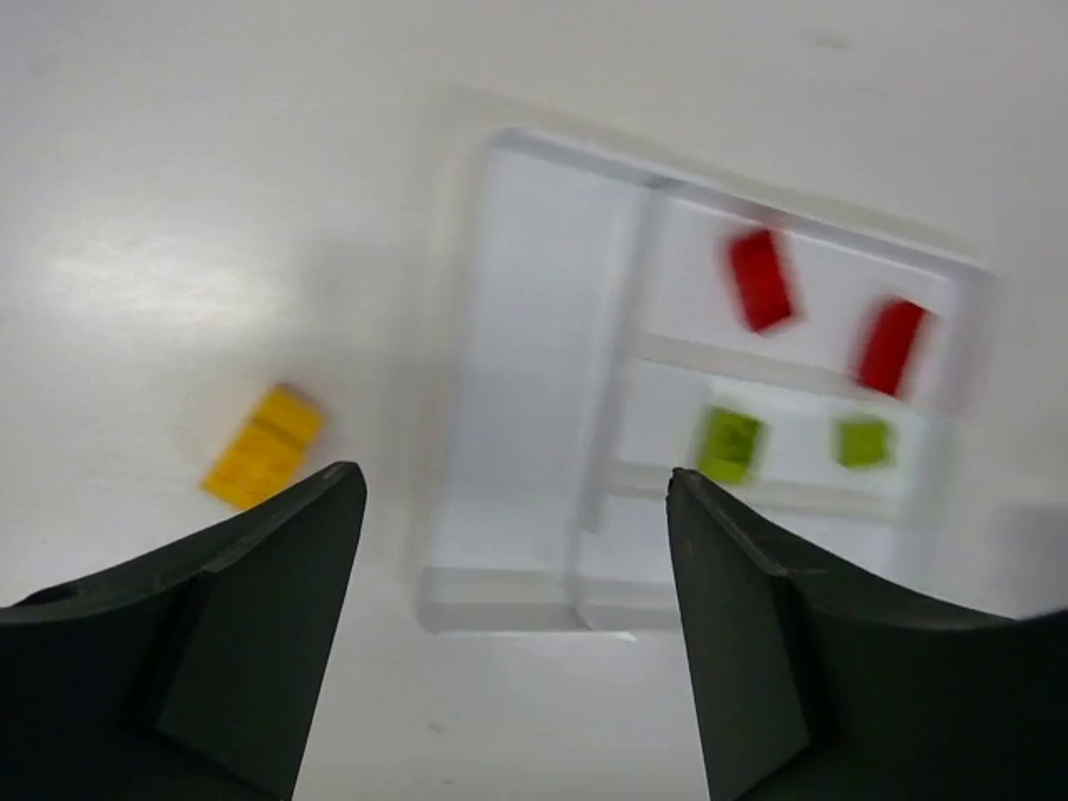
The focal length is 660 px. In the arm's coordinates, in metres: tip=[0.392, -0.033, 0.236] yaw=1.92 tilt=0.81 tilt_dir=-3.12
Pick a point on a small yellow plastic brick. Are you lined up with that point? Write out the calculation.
Small yellow plastic brick: pixel (261, 459)
Where the gripper would land if lowered vertically: (396, 387)
Gap right in the image ~ -0.068 m
Gap up in the image ~ -0.031 m
Image right, in the arm's axes = (cos(yaw), sin(yaw)) = (cos(1.92), sin(1.92)) = (-0.342, 0.940)
Image up, in the arm's axes = (-sin(yaw), cos(yaw)) = (-0.940, -0.342)
Move = gap right * image right + gap up * image up = -0.068 * (-0.342, 0.940) + (-0.031) * (-0.940, -0.342) = (0.052, -0.053) m
Goal = tip + move = (0.392, -0.033) + (0.052, -0.053) = (0.444, -0.086) m
Distance to move = sqrt(0.052**2 + (-0.053)**2) = 0.074 m
Lined up (within 0.02 m)? 0.074 >= 0.02, so no
